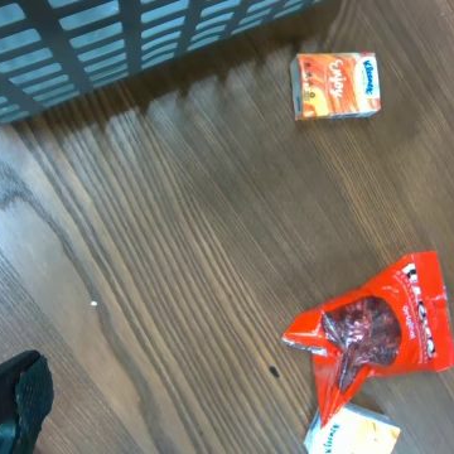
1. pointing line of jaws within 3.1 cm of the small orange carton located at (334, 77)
No
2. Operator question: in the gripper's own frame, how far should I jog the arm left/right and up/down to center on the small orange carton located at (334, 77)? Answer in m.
0.069 m right and 0.034 m up
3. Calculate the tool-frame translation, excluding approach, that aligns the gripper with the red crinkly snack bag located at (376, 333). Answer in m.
0.103 m right and 0.158 m down
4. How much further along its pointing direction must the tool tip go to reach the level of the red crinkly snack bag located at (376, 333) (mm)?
Approx. 199 mm
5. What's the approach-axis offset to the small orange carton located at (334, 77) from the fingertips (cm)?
Approx. 30.0 cm
